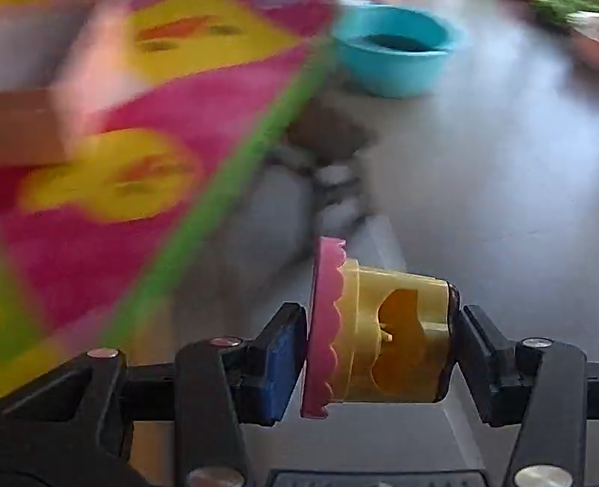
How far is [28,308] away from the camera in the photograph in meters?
0.33

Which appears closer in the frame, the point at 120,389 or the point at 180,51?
the point at 120,389

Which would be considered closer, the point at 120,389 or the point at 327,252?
the point at 120,389

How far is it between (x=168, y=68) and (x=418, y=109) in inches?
43.61

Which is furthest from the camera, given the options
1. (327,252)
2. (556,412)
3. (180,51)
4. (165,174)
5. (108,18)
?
(180,51)

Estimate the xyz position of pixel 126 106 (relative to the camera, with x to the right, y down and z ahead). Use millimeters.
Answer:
(-163, -123, 493)

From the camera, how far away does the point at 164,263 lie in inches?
14.29

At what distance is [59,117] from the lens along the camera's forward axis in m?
0.39

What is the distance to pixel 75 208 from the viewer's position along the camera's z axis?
0.40m

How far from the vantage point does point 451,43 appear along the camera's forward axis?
1.50 meters

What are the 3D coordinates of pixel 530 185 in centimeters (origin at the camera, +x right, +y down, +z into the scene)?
(56.6, -13.7, 128.8)

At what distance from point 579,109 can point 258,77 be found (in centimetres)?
138.8

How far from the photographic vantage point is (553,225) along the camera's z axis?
1.19 meters

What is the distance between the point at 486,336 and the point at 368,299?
1.05 inches

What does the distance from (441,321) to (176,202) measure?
31.4 centimetres

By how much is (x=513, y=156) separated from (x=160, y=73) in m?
1.09

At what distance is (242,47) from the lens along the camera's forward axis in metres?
0.60

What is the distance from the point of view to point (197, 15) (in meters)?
0.65

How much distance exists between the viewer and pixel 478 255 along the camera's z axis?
3.696ft

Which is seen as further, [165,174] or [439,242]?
[439,242]

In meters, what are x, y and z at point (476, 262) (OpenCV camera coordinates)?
(0.363, 0.043, 1.113)

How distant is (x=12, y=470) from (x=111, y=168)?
398 mm

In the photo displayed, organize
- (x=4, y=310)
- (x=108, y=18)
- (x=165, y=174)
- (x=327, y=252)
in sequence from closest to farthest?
(x=327, y=252)
(x=4, y=310)
(x=165, y=174)
(x=108, y=18)
